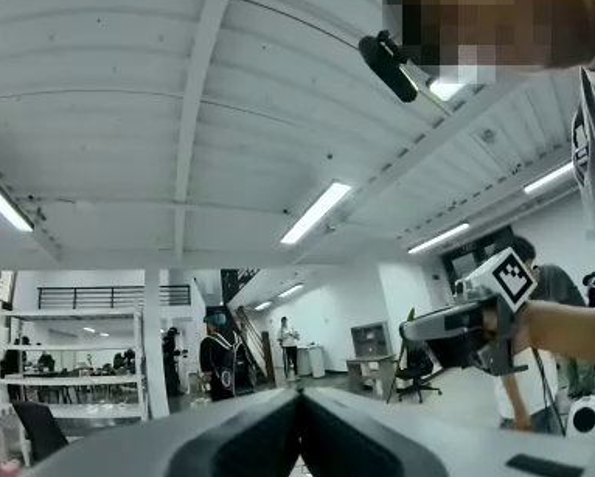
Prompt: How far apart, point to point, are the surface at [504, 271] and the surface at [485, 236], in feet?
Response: 16.8

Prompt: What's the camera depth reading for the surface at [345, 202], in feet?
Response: 9.8

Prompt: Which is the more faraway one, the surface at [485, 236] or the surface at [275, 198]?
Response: surface at [485, 236]

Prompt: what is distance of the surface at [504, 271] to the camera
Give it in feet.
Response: 0.8

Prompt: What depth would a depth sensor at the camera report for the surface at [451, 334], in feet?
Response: 0.8

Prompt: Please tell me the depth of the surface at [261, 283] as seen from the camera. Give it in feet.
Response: 15.1

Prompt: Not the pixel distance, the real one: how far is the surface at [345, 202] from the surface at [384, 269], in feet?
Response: 5.5

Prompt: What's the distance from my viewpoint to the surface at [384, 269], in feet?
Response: 13.0

